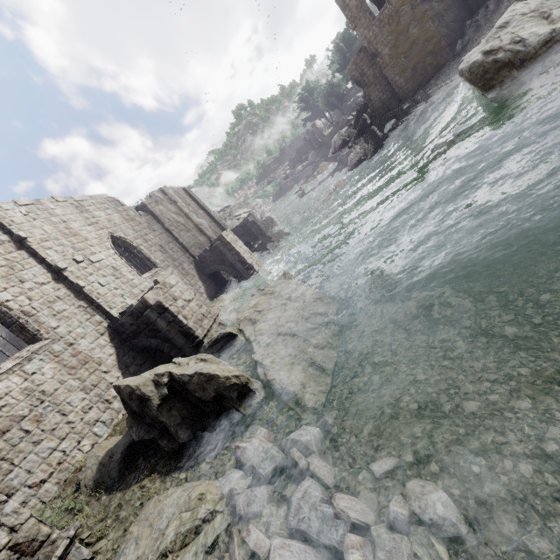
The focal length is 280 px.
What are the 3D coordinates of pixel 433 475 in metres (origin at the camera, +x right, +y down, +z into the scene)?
(2.14, 2.72, 3.90)

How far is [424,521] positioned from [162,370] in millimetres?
6344

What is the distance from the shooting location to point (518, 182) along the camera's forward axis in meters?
8.80

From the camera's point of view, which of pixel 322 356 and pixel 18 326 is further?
pixel 18 326

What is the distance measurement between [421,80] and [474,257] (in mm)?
26862

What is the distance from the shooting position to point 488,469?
3.60m

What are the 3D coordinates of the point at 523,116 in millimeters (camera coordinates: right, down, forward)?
(9818, -6575, 11281)

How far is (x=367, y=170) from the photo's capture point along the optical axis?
2598 cm

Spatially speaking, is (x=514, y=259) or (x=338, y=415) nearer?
(x=338, y=415)

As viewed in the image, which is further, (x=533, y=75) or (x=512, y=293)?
(x=533, y=75)

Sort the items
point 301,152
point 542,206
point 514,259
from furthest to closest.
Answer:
point 301,152 > point 542,206 > point 514,259

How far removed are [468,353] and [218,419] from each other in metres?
5.85

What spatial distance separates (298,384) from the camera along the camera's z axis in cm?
668

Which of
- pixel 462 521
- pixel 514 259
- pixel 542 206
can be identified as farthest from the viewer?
pixel 542 206

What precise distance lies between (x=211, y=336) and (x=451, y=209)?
35.6ft

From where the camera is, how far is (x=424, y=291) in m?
6.79

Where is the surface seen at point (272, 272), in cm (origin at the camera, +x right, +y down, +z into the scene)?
(-48, -48, 1798)

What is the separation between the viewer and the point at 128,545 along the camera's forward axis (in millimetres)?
5336

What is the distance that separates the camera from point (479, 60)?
11.0 metres

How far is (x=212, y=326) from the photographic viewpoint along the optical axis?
1283cm

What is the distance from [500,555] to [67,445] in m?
10.5

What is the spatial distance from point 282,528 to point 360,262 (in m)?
9.08

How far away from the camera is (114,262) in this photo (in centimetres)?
1484
